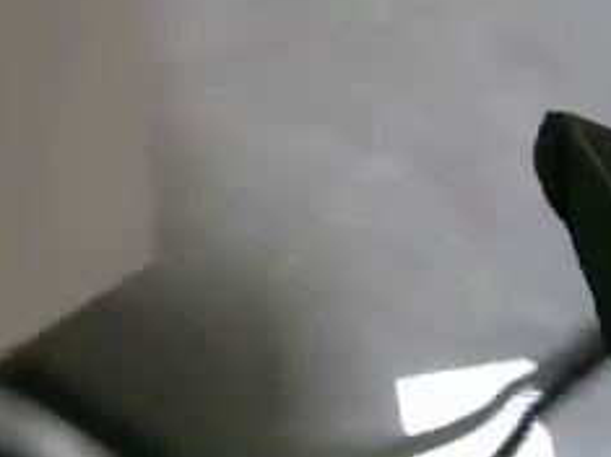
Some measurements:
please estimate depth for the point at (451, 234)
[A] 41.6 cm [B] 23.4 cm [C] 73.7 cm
[C] 73.7 cm
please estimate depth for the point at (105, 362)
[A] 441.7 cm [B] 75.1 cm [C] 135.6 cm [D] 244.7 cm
[B] 75.1 cm
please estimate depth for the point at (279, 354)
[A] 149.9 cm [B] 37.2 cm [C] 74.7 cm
[C] 74.7 cm
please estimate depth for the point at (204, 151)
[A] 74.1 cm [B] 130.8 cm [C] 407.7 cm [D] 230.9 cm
[A] 74.1 cm
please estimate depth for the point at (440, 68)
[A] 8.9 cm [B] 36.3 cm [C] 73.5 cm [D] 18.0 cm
[C] 73.5 cm
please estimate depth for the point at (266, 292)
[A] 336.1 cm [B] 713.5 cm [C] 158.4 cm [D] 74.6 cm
[D] 74.6 cm
